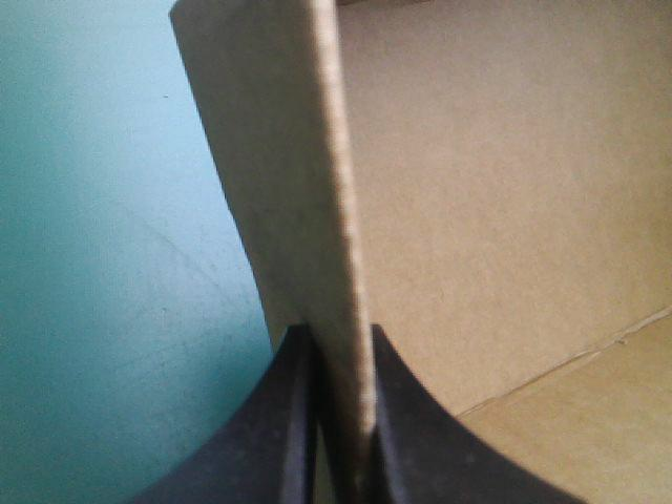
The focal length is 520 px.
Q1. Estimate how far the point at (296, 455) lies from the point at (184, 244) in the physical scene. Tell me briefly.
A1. Approximately 29.7 cm.

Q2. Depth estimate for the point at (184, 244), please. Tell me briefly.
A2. It's roughly 35.1 cm from the lens.

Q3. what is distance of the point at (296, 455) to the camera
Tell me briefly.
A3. That's 7.0 cm.

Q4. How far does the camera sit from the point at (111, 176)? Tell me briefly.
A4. Depth: 35.3 cm.

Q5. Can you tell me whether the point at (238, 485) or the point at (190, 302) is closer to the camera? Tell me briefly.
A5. It looks like the point at (238, 485) is nearer.

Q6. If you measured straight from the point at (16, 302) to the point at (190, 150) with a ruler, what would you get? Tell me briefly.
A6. 14.8 cm or so.

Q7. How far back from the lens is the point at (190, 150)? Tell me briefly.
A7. Approximately 38.0 cm.

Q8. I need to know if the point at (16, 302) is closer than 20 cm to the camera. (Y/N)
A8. N.

